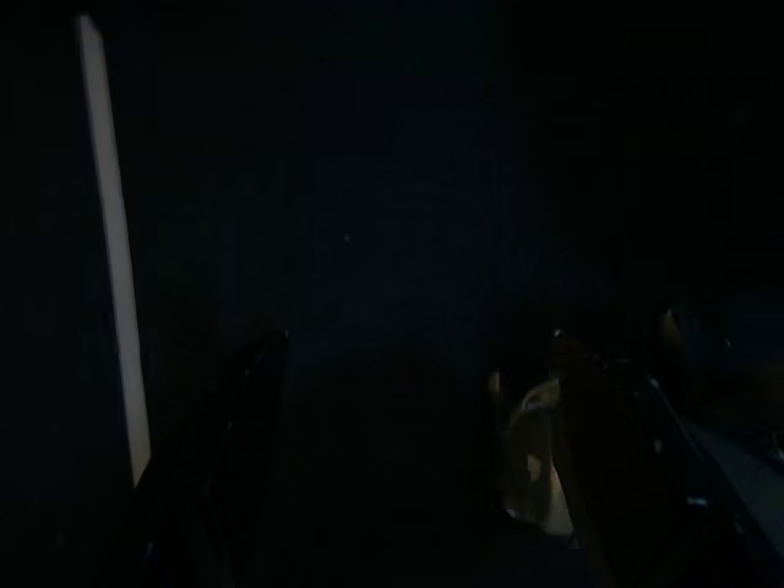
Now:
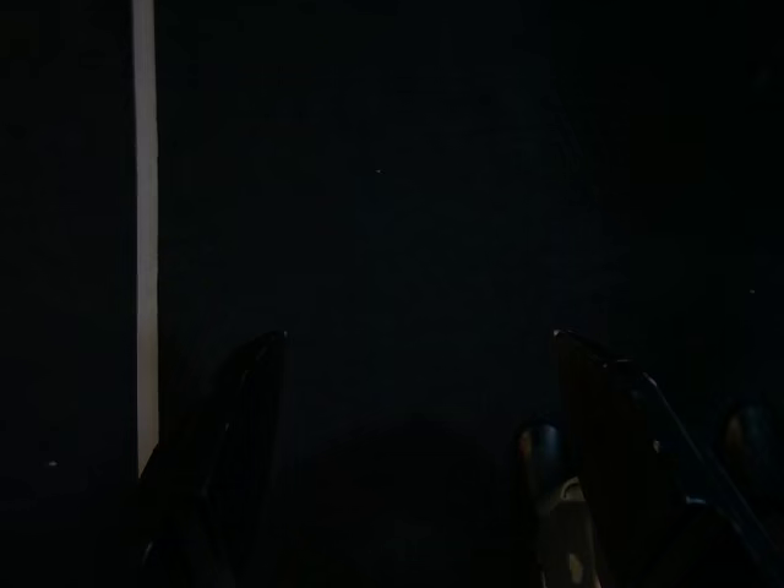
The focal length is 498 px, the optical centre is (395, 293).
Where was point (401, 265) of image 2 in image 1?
[372, 339]
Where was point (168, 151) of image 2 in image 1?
[134, 239]
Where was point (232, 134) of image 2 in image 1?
[194, 217]
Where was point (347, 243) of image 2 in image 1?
[317, 321]
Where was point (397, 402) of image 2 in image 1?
[381, 474]
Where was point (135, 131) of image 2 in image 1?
[100, 220]
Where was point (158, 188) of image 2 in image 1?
[128, 277]
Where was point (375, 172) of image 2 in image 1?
[338, 247]
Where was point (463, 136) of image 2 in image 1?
[423, 203]
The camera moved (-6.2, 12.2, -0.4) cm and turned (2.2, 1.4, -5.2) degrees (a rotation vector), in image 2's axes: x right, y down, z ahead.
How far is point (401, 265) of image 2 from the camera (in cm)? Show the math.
Match in image 1: (372, 339)
Lens distortion: small
With the camera's turn undone = (372, 339) rotated by (-2.2, -1.4, 5.2) degrees = (355, 356)
Shift in y = 356 − 265 = 91 px
Pixels from centre = 356 − 293 = 63 px
Depth = (focal length × move down − pixels from centre × move ahead) / shift = (498 × 12.2 − 63 × (-0.4)) / 91 = (6075.6 − (-25.2)) / 91 = 6100.8 / 91 = 67.0 cm
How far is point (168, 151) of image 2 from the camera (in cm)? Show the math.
Match in image 1: (134, 239)
Lens distortion: small
With the camera's turn undone = (134, 239) rotated by (-2.2, -1.4, 5.2) degrees = (125, 234)
Shift in y = 234 − 151 = 83 px
Pixels from centre = 234 − 293 = -59 px
Depth = (focal length × move down − pixels from centre × move ahead) / shift = (498 × 12.2 − (-59) × (-0.4)) / 83 = (6075.6 − 23.6) / 83 = 6052 / 83 = 72.9 cm
